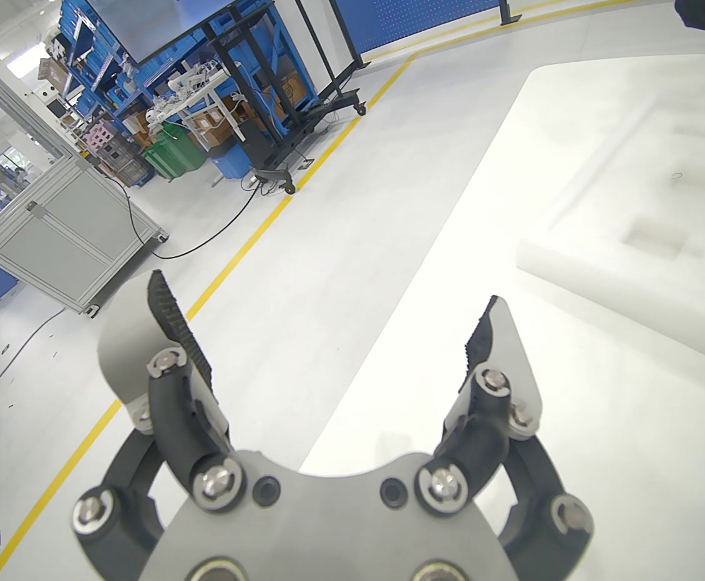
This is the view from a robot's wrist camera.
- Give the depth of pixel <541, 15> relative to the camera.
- 2.12 m.
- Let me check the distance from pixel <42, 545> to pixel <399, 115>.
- 3.06 m.
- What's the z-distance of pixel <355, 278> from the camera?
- 1.30 m.
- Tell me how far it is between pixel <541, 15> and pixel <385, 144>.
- 1.70 m.
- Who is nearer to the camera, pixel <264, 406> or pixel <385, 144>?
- Pixel <264, 406>.
